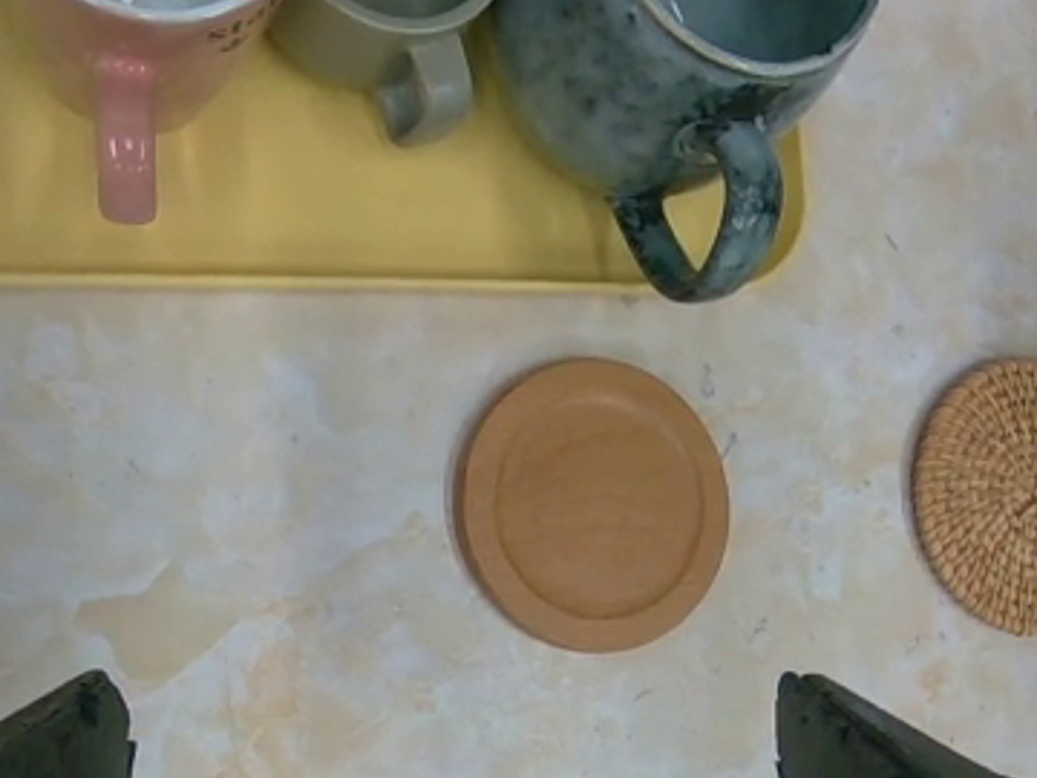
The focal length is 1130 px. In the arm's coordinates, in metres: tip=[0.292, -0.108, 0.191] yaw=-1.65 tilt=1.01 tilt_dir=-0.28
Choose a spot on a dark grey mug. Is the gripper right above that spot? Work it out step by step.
Dark grey mug: pixel (692, 56)
Going straight down, the gripper lands at: (278, 694)
Offset right in the picture ≈ 0.085 m
Offset up in the picture ≈ 0.151 m
Picture right, in the arm's axes = (cos(yaw), sin(yaw)) = (cos(-1.65), sin(-1.65)) = (-0.079, -0.997)
Picture up, in the arm's axes = (-sin(yaw), cos(yaw)) = (0.997, -0.079)
Move = offset right * picture right + offset up * picture up = 0.085 * (-0.079, -0.997) + 0.151 * (0.997, -0.079) = (0.144, -0.097) m
Target = tip + move = (0.292, -0.108) + (0.144, -0.097) = (0.436, -0.205) m
Length of the move = sqrt(0.144^2 + (-0.097)^2) = 0.174 m
Lined up (within 0.02 m)? 0.174 >= 0.02, so no
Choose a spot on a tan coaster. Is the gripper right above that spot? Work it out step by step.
Tan coaster: pixel (1024, 471)
Going straight down, the gripper lands at: (278, 694)
Offset right in the picture ≈ 0.262 m
Offset up in the picture ≈ 0.076 m
Picture right, in the arm's axes = (cos(yaw), sin(yaw)) = (cos(-1.65), sin(-1.65)) = (-0.079, -0.997)
Picture up, in the arm's axes = (-sin(yaw), cos(yaw)) = (0.997, -0.079)
Move = offset right * picture right + offset up * picture up = 0.262 * (-0.079, -0.997) + 0.076 * (0.997, -0.079) = (0.055, -0.267) m
Target = tip + move = (0.292, -0.108) + (0.055, -0.267) = (0.347, -0.375) m
Length of the move = sqrt(0.055^2 + (-0.267)^2) = 0.273 m
Lined up (within 0.02 m)? 0.273 >= 0.02, so no
